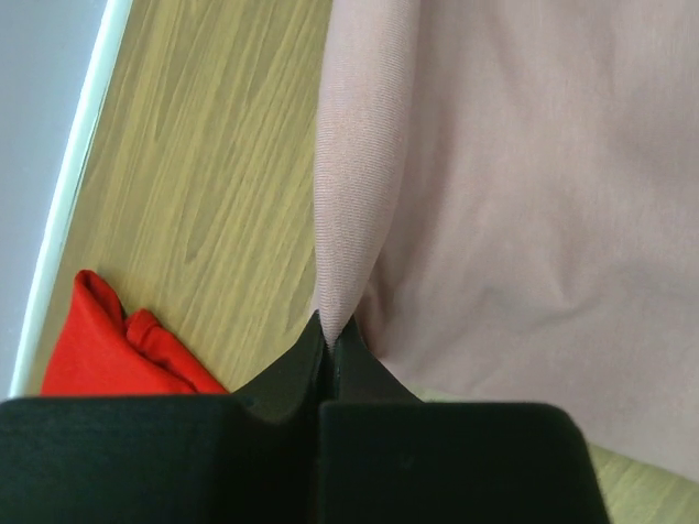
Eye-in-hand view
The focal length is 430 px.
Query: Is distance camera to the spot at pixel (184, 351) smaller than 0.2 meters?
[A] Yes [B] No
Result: [B] No
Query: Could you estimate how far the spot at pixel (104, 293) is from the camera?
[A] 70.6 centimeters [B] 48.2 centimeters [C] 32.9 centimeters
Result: [C] 32.9 centimeters
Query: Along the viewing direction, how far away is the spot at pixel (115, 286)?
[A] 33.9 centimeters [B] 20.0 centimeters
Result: [A] 33.9 centimeters
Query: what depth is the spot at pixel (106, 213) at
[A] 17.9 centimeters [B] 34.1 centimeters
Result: [B] 34.1 centimeters
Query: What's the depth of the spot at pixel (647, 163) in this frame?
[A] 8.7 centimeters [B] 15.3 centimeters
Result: [B] 15.3 centimeters
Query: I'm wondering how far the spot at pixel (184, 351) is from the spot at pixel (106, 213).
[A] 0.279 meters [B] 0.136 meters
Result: [B] 0.136 meters
